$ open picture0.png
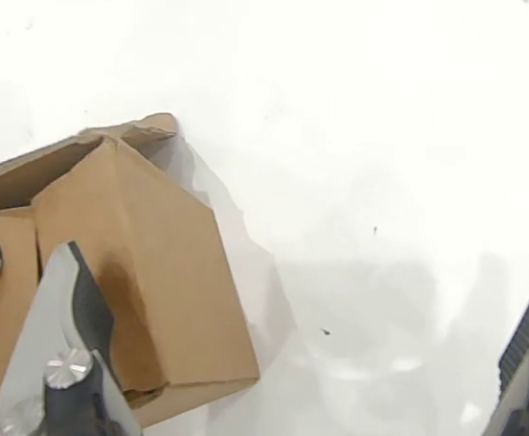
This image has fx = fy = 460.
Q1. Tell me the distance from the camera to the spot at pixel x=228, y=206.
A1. About 8.5 inches from the camera.

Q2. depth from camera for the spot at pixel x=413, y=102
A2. Looks like 8.2 inches.

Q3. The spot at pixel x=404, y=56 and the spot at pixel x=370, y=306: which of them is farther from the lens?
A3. The spot at pixel x=404, y=56 is deeper.

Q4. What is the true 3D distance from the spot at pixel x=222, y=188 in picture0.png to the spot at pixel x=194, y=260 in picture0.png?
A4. The distance is about 2.1 inches.

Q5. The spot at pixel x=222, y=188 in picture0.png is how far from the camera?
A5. Roughly 8.6 inches from the viewpoint.

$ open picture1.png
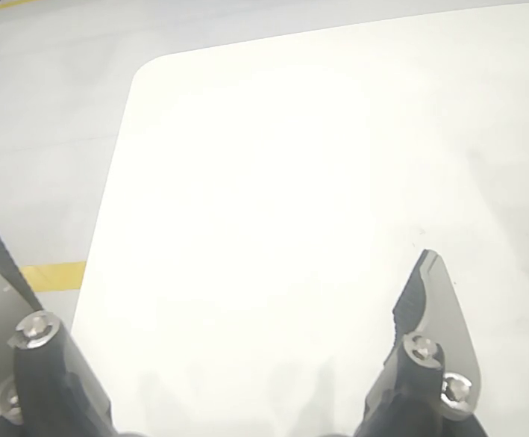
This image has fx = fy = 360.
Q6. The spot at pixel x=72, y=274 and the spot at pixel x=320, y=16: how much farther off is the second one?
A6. 31.0 inches more distance.

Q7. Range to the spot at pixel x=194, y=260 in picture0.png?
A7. It's about 6.9 inches away.

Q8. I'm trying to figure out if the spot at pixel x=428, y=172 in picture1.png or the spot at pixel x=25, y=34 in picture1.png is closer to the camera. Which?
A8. Closer: the spot at pixel x=428, y=172 in picture1.png

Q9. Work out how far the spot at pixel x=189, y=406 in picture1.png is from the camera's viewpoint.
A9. Maybe 9.7 inches.

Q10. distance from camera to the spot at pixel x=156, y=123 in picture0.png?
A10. Somewhere near 8.9 inches.

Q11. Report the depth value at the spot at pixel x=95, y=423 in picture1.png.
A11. That's 2.8 inches.

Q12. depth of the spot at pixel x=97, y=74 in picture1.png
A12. Looks like 71.4 inches.

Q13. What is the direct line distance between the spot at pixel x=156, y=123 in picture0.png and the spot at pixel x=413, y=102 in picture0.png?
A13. About 4.8 inches, straight-line.

